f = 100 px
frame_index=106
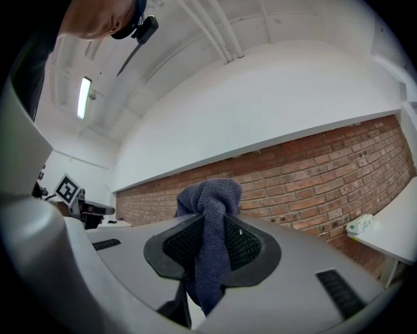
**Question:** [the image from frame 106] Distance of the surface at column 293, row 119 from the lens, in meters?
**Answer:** 0.447 m

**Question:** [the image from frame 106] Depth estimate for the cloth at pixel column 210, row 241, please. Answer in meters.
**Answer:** 0.090 m

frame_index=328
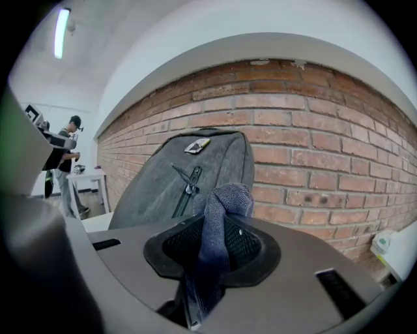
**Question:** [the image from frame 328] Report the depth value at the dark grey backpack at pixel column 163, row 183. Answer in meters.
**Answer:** 0.159 m

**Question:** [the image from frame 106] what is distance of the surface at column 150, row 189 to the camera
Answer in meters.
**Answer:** 1.193 m

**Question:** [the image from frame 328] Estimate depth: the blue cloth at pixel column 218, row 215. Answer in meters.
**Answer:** 0.095 m

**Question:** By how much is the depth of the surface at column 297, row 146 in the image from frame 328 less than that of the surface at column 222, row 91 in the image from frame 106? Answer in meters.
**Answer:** 0.542 m

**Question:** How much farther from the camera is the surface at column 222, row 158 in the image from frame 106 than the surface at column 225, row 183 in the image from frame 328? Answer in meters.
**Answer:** 0.545 m

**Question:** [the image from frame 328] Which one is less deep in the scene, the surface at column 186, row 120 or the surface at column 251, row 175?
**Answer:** the surface at column 251, row 175

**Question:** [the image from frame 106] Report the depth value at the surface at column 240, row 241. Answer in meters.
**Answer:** 0.072 m

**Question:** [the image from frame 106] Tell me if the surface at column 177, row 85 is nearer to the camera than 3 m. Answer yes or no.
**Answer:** yes

